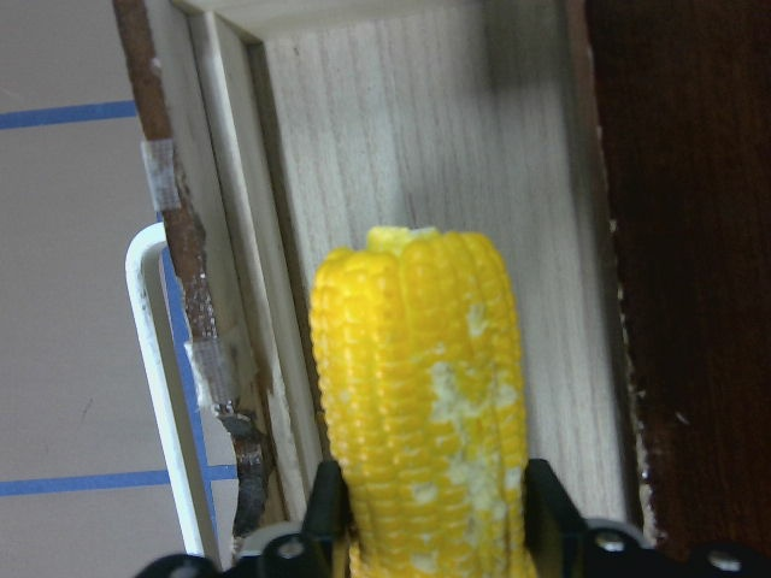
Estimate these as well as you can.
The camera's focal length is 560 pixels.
gripper to the pulled-out drawer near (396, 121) move?? left right up down fwd back
No need to be exact. Say it as you would aloud.
=> Left: one centimetre, up: twelve centimetres, forward: nine centimetres.
Distance between end-effector fingertips and the corn? No need to be exact. Say it as you would aloud.
=> Five centimetres.
